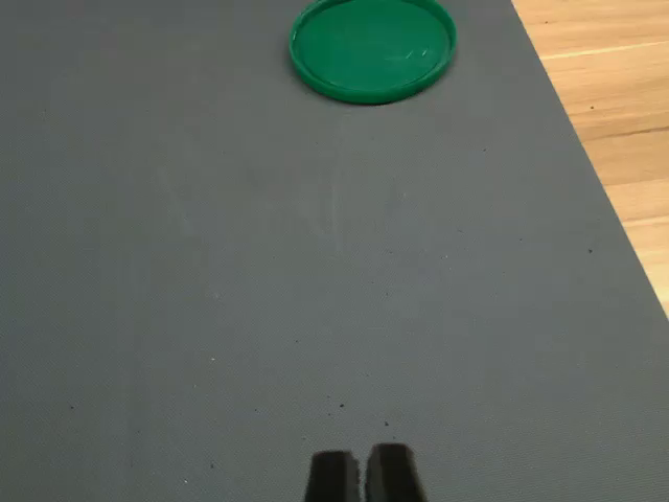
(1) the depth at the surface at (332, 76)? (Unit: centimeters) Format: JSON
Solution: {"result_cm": 32.5}
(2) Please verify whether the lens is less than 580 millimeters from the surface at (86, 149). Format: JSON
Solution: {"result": true}
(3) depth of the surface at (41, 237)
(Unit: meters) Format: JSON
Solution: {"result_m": 0.280}
